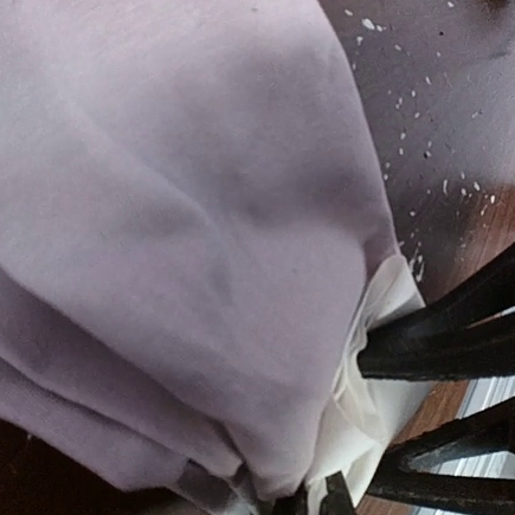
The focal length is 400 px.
Operator: vertical offset of the cloth at 158,237 from the tool axis in the end effector's frame? Answer in a sentence.
Robot: Offset is 6.6 cm up.
Operator: Must the end effector translate rightward to align with the cloth at 158,237? True or false?
Robot: False
